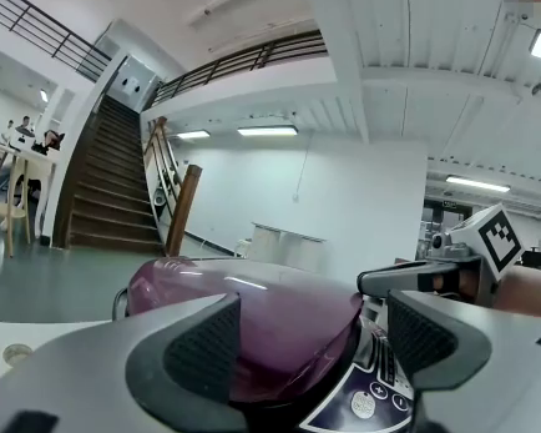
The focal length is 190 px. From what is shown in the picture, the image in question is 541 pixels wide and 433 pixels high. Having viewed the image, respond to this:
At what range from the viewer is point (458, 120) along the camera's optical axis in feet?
4.68

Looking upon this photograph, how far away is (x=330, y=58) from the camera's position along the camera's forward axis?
1.28 m

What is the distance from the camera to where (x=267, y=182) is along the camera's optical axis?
11.190ft

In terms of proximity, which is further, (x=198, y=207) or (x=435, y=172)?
(x=198, y=207)

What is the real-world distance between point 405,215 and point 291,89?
2224mm

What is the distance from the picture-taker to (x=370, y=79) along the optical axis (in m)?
1.40

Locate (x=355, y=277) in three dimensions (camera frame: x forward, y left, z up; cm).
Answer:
(238.8, -115.3, -87.7)

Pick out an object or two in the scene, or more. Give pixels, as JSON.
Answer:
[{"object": "control panel", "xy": [363, 394]}]

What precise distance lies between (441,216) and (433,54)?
447.1cm

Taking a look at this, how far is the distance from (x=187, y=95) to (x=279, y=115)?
1893 mm

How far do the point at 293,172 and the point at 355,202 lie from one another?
1.19m

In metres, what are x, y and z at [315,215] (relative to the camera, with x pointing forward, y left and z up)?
(2.837, -0.693, 0.014)

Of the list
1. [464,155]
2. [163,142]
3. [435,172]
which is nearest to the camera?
[464,155]

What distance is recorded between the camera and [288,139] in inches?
130.89

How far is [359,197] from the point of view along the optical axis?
251.1cm

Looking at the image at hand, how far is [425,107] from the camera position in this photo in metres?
1.55

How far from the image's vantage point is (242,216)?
11.810 feet

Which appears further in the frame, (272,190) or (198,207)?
(198,207)
